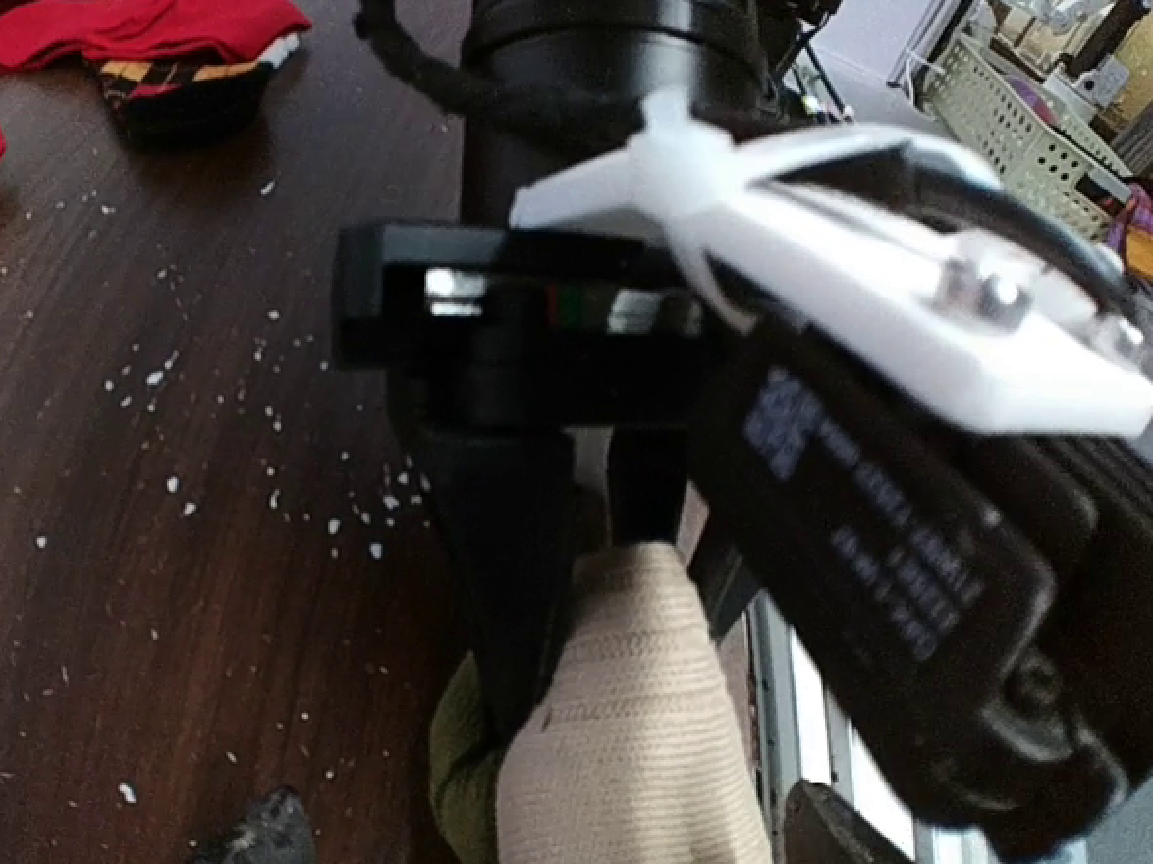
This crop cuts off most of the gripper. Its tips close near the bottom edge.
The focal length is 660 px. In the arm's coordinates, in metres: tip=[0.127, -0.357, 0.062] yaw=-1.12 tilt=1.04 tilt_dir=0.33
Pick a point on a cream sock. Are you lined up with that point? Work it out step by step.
Cream sock: pixel (631, 829)
Going straight down, the gripper lands at: (536, 828)
Gap right in the image ≈ 0.014 m
Gap up in the image ≈ 0.000 m
Image right, in the arm's axes = (cos(yaw), sin(yaw)) = (cos(-1.12), sin(-1.12)) = (0.436, -0.900)
Image up, in the arm's axes = (-sin(yaw), cos(yaw)) = (0.900, 0.436)
Move = gap right · image right + gap up · image up = 0.014 · (0.436, -0.900) + 0.000 · (0.900, 0.436) = (0.006, -0.013) m
Goal = tip + move = (0.127, -0.357) + (0.006, -0.013) = (0.133, -0.370) m
Length of the move = √(0.006² + (-0.013)²) = 0.014 m
Lined up (within 0.02 m)? 0.014 < 0.02, so yes
